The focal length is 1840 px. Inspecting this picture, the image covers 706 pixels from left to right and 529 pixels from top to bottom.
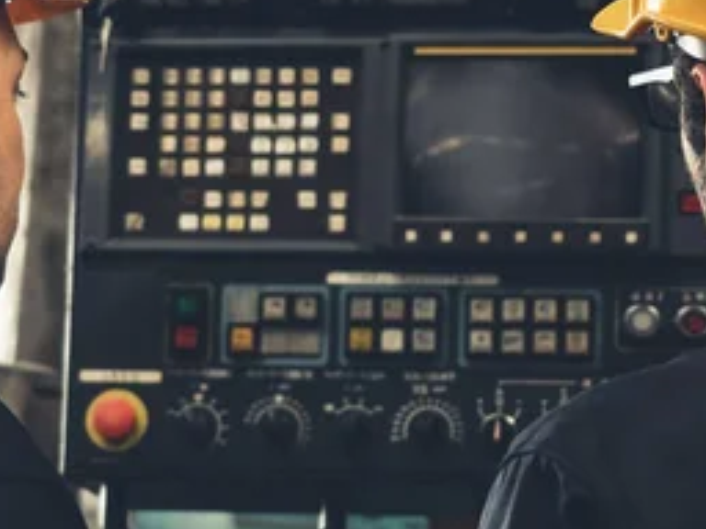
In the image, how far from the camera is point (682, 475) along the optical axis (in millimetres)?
859

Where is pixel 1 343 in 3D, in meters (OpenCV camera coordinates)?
(-0.77, 0.17, 4.01)

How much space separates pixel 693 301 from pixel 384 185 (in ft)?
0.89

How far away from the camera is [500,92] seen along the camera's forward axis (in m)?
1.57

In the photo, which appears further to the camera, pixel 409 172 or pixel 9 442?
pixel 409 172

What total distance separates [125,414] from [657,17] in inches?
24.9

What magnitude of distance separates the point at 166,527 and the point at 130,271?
44 cm

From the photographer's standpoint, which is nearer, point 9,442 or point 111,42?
point 9,442

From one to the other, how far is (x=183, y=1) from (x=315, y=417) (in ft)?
1.23

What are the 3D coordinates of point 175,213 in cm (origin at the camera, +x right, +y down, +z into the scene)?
(-15, -4, 156)

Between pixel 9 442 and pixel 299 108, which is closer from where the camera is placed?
pixel 9 442

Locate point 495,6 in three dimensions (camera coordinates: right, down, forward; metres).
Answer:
(0.12, -0.22, 1.58)

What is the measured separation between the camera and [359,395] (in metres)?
1.52

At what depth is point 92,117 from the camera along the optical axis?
1572 mm

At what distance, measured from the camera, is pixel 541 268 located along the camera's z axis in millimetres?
1538

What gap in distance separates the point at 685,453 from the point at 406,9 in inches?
30.9

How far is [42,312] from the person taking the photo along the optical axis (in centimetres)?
401

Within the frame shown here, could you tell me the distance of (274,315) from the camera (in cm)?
153

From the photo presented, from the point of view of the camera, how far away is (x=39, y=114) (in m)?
4.15

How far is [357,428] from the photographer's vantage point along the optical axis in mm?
1504

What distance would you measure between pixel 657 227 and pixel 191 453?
0.43m
